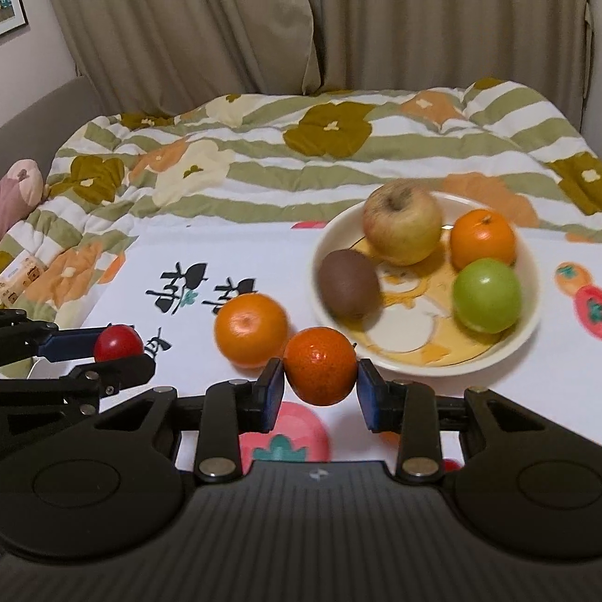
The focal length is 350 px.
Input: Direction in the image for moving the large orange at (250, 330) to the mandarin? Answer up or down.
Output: up
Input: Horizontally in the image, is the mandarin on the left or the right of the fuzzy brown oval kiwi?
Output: right
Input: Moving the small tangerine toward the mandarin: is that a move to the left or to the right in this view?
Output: right
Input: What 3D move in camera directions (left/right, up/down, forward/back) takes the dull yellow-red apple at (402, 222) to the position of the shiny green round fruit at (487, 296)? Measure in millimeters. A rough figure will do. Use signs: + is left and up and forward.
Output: [-52, -58, -44]
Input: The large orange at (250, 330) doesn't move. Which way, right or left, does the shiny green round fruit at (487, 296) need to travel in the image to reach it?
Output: left
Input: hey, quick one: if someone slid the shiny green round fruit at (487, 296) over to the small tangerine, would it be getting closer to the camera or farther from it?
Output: closer
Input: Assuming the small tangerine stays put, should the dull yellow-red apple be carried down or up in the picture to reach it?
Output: down
